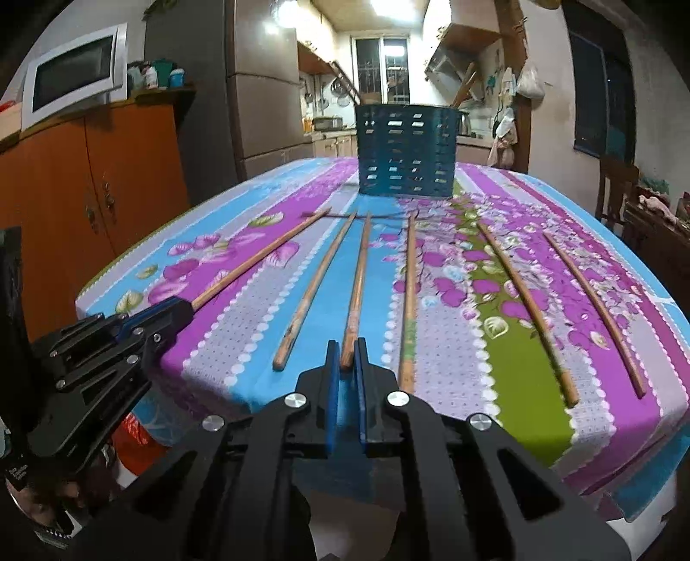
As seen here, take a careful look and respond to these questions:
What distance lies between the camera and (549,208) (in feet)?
1.151

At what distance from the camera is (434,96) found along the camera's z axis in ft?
8.637

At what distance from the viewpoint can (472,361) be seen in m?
0.128

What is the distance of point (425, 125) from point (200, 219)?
36.3cm

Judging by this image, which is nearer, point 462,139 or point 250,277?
point 250,277

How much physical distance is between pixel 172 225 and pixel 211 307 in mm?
280

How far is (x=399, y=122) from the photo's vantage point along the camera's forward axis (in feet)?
1.011

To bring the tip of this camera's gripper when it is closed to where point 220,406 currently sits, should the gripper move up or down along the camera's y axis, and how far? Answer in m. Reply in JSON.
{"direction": "down", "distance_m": 0.032}

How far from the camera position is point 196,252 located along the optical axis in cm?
26.4

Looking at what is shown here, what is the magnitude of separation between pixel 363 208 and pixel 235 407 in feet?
0.924

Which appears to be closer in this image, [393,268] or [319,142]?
[393,268]

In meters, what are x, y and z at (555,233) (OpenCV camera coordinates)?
(0.275, -0.069, 0.265)

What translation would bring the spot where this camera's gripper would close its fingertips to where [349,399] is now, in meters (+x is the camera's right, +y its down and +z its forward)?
(0.000, 0.016, -0.016)

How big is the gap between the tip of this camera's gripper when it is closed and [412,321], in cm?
4.9

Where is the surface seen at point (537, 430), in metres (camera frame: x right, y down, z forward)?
(0.090, 0.069, 0.087)

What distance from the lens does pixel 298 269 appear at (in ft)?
0.708

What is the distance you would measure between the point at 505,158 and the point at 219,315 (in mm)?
1697

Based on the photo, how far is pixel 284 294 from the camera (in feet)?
0.619

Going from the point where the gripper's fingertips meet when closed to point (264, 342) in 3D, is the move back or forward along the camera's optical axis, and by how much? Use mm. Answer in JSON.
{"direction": "forward", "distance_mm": 21}

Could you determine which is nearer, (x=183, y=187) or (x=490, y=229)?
(x=490, y=229)

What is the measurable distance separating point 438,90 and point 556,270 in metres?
3.572

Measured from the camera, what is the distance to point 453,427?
6.4 cm

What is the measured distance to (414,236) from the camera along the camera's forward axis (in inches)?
9.91

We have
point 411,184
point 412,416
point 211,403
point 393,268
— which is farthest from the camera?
point 411,184

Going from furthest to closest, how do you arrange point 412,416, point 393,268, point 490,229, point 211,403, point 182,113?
point 182,113
point 490,229
point 393,268
point 211,403
point 412,416

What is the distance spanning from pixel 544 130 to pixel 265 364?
1775 mm

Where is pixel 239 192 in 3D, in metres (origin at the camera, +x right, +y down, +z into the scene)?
(-0.217, -0.187, 0.483)
